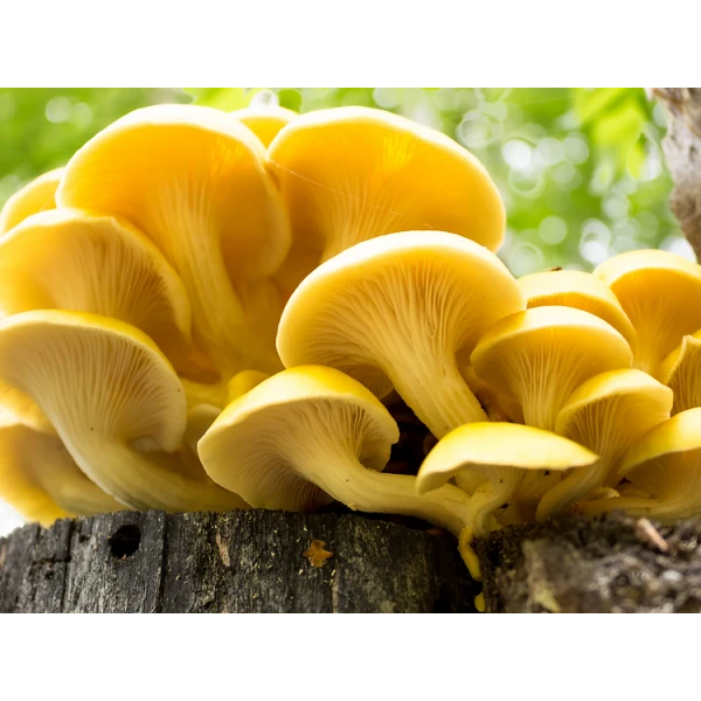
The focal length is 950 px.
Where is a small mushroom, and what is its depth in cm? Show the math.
Pixel: (318, 450)
Edges: (217, 420), (467, 499)
Span in pixels = √((467 − 217)² + (499 − 420)²) = 262 px
Physical span ≈ 6.9 cm
Distance from the camera = focal length × physical span ÷ span in pixels = 950 × 6.9 ÷ 262 = 25.0 cm
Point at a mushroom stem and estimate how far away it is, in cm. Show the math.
Pixel: (388, 493)
Edges: (305, 469), (469, 515)
Span in pixels = √((469 − 305)² + (515 − 469)²) = 170 px
Physical span ≈ 4.5 cm
Distance from the camera = focal length × physical span ÷ span in pixels = 950 × 4.5 ÷ 170 = 25.1 cm
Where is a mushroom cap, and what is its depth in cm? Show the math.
Pixel: (396, 304)
Edges: (277, 337), (508, 273)
Span in pixels = √((508 − 277)² + (337 − 273)²) = 240 px
Physical span ≈ 6.2 cm
Distance from the camera = focal length × physical span ÷ span in pixels = 950 × 6.2 ÷ 240 = 24.5 cm
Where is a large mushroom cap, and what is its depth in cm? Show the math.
Pixel: (196, 215)
Edges: (129, 115), (278, 367)
Span in pixels = √((278 − 129)² + (367 − 115)²) = 293 px
Physical span ≈ 8.4 cm
Distance from the camera = focal length × physical span ÷ span in pixels = 950 × 8.4 ÷ 293 = 27.2 cm
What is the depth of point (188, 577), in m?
0.245
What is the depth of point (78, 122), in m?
0.349
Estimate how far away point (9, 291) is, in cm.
28.1
